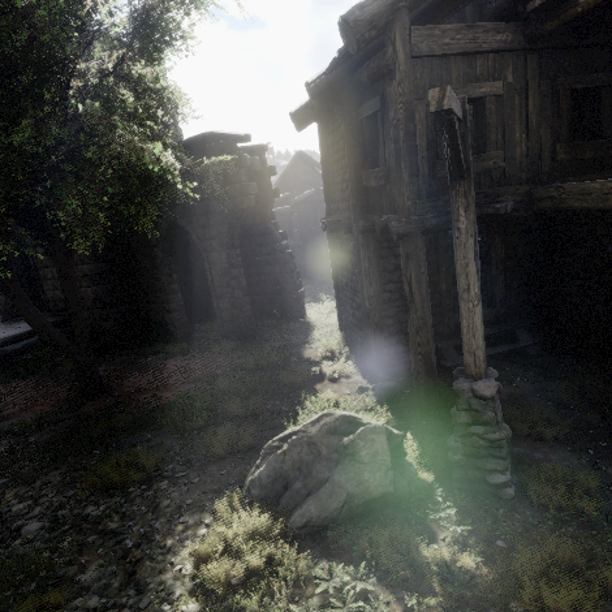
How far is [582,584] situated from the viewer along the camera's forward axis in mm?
3908

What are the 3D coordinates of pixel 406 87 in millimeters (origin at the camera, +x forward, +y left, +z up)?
(6574, -1655, 3531)

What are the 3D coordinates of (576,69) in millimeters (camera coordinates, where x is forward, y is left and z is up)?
(7006, -4884, 4268)

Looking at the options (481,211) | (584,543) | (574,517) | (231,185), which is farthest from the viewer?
(231,185)

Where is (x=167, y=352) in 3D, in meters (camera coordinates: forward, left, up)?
(14.27, 4.46, -1.51)

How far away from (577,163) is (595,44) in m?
2.04

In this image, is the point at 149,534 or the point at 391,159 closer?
the point at 149,534

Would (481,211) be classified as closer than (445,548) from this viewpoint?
No

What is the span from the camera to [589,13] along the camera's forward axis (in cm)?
640

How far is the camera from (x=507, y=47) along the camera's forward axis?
21.9ft

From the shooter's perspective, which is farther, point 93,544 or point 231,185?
point 231,185

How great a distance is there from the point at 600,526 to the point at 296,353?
874 centimetres

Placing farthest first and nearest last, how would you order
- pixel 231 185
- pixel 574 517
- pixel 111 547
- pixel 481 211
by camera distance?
pixel 231 185 → pixel 481 211 → pixel 111 547 → pixel 574 517

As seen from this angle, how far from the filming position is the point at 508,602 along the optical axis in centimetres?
413

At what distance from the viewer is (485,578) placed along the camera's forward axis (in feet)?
14.4

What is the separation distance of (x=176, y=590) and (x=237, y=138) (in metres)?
11.4

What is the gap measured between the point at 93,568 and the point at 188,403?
3.72 m

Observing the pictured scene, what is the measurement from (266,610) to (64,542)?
3142 mm

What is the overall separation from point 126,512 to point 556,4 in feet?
32.0

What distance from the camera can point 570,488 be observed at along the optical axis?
218 inches

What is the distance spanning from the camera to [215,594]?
467 centimetres

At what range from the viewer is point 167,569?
5121 millimetres

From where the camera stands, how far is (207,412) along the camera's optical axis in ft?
28.7
